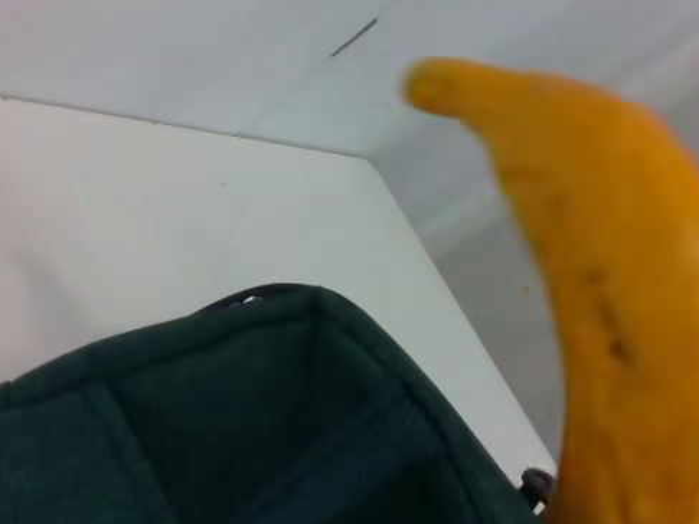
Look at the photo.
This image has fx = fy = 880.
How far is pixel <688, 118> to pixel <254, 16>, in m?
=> ~1.154 m
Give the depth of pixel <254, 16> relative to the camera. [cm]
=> Looks like 53.2 cm.
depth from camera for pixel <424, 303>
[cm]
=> About 83.6 cm.
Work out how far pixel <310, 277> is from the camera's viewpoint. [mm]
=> Close to 671 mm.
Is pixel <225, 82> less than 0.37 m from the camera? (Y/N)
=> N
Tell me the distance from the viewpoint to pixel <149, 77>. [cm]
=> It's roughly 53.6 cm from the lens.
